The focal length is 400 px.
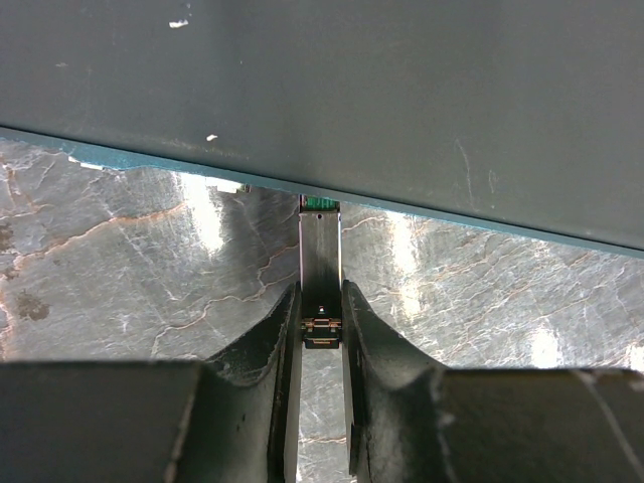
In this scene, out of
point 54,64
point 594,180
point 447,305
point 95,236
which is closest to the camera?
point 54,64

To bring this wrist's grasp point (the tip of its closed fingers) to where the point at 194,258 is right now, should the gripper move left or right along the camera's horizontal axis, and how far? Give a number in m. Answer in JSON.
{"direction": "left", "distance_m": 0.047}

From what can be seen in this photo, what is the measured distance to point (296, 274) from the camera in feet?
0.492

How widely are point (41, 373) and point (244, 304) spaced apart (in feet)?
0.385

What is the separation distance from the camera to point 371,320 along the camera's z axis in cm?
10.3

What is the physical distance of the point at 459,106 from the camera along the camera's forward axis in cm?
9.8

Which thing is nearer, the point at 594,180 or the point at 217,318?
the point at 594,180

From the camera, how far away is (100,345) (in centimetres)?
14.7

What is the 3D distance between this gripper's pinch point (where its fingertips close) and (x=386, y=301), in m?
0.028

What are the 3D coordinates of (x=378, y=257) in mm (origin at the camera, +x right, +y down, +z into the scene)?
(20, 5, 153)

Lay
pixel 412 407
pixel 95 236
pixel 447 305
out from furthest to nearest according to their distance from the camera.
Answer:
pixel 447 305 > pixel 95 236 > pixel 412 407

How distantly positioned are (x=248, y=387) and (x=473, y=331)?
148 mm

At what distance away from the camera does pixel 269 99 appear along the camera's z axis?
9.1cm

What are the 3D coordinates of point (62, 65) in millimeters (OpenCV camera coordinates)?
(-57, -38, 83)

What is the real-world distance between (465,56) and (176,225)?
105mm

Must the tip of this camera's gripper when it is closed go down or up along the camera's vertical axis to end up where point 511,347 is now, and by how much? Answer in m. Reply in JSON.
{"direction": "down", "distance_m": 0.028}

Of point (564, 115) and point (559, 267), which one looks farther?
point (559, 267)

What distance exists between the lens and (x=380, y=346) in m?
0.086

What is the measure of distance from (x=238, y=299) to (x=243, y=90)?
0.274 feet

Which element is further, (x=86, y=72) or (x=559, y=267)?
(x=559, y=267)

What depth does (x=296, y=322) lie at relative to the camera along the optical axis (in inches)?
4.17

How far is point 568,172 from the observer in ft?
0.352

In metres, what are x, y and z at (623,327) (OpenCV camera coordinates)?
(0.137, 0.039, 0.181)

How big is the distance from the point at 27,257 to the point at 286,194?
0.301 feet

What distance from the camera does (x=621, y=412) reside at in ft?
0.103

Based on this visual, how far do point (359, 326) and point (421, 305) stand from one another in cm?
7.1

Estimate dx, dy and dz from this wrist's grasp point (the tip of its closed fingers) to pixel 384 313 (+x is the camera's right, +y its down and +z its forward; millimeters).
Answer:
(25, 10, 11)
